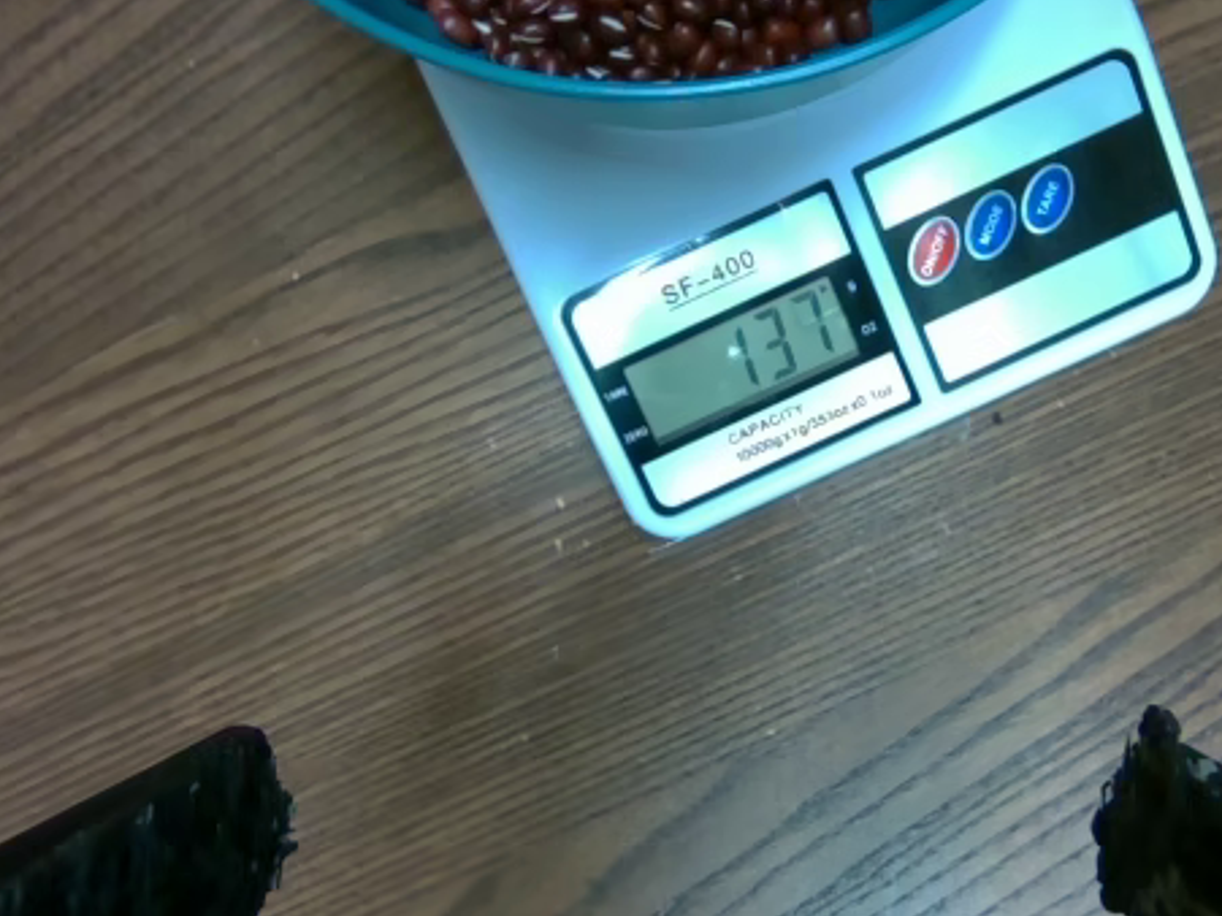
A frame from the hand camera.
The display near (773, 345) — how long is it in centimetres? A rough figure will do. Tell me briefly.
I'd say 5 centimetres.

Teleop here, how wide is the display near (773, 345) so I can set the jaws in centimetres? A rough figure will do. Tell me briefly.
Probably around 2 centimetres.

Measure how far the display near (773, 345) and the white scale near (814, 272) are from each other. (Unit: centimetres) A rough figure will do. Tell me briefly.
They're about 2 centimetres apart.

